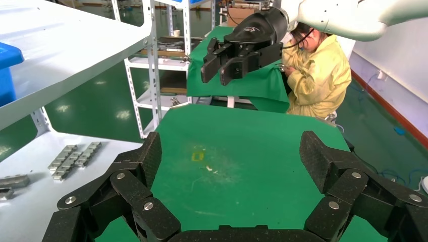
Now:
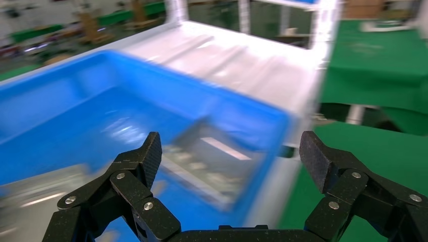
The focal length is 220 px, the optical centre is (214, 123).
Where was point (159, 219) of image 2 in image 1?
on the gripper
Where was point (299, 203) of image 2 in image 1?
hidden
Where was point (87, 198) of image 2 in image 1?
on the gripper
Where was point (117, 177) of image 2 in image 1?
on the gripper
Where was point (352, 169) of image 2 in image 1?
on the gripper
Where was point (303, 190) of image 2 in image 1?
hidden
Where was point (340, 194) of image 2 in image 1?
on the gripper
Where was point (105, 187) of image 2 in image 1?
on the gripper
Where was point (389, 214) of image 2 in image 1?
on the gripper
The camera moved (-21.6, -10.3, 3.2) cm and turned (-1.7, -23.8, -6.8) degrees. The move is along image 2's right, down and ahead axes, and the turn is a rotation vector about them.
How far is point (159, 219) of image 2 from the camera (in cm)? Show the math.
Match in image 1: it moves with the camera, so can't triangulate
Depth by eye ≈ 8.1 cm
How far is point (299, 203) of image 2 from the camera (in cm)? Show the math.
Match in image 1: hidden, so can't triangulate
Depth by eye ≈ 56.4 cm
